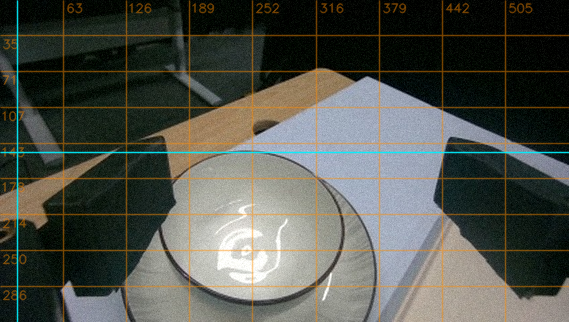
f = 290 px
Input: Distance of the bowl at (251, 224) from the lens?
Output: 25.4 cm
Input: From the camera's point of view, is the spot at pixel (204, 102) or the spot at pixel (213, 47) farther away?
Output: the spot at pixel (213, 47)
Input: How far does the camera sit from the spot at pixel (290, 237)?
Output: 24.8 cm
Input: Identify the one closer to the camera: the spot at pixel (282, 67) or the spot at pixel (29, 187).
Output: the spot at pixel (29, 187)
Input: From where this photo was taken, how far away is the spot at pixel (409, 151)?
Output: 38.0 cm
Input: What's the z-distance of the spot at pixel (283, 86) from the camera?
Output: 50.6 cm
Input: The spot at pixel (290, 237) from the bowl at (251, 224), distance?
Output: 3.5 cm
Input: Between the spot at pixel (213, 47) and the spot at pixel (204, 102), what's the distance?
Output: 74.1 cm
